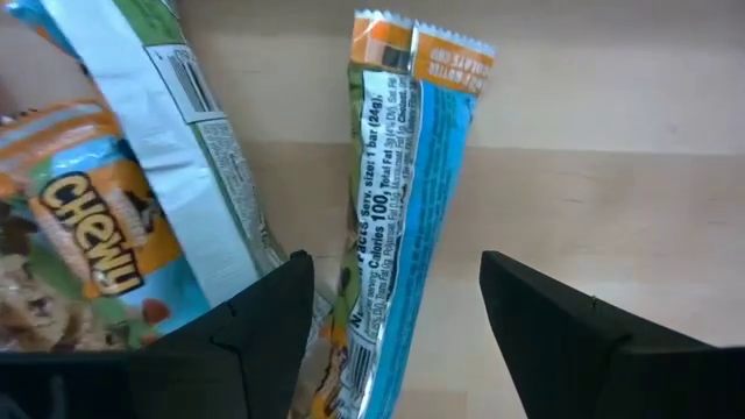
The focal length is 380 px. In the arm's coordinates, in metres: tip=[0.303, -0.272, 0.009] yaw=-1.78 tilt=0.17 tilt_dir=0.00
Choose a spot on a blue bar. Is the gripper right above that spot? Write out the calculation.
Blue bar: pixel (401, 211)
Going straight down, the gripper lands at: (406, 270)
Offset right in the picture ≈ -0.003 m
Offset up in the picture ≈ 0.020 m
Picture right, in the arm's axes = (cos(yaw), sin(yaw)) = (cos(-1.78), sin(-1.78)) = (-0.208, -0.978)
Picture up, in the arm's axes = (-sin(yaw), cos(yaw)) = (0.978, -0.208)
Move = offset right · picture right + offset up · picture up = -0.003 · (-0.208, -0.978) + 0.020 · (0.978, -0.208) = (0.020, -0.001) m
Goal = tip + move = (0.303, -0.272) + (0.020, -0.001) = (0.323, -0.273) m
Distance to move = √(0.020² + (-0.001)²) = 0.02002 m
Lined up (within 0.02 m)? 0.02002 ≥ 0.02, so no
